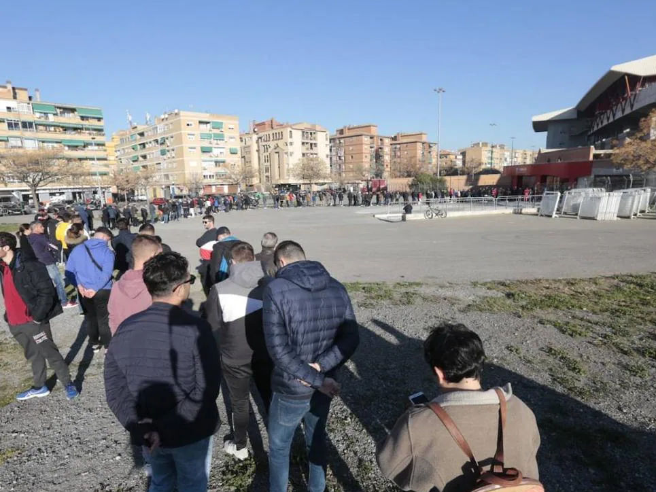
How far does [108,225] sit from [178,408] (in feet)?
72.8

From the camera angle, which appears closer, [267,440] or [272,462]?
[272,462]

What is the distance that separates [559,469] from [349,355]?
2.00 m

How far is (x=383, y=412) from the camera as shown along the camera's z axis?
3.66 meters

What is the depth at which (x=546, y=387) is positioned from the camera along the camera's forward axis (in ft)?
13.1

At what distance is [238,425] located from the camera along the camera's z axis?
3086mm

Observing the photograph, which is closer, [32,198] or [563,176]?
[563,176]

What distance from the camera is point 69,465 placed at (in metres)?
3.06

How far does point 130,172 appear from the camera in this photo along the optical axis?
6589 cm

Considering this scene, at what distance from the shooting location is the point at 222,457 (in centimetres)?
315

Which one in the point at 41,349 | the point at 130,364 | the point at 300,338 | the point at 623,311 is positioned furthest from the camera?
the point at 623,311

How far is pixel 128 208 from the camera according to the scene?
22.8 m

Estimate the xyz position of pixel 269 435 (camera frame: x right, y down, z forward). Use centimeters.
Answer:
(-37, 121, 237)

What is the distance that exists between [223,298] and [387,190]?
50.1 metres

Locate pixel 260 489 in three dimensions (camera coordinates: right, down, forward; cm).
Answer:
(-51, 184, 280)

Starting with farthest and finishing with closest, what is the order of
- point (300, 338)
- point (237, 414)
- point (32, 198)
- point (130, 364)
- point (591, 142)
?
point (591, 142)
point (32, 198)
point (237, 414)
point (300, 338)
point (130, 364)

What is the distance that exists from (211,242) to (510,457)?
5.31 metres

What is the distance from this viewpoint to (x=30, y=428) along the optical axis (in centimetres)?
354

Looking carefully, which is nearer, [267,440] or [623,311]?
[267,440]

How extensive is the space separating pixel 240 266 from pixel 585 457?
10.4 ft

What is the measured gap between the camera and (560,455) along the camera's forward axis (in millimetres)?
2984

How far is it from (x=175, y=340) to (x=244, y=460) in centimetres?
177

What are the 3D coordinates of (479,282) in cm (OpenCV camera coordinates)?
(339, 82, 818)
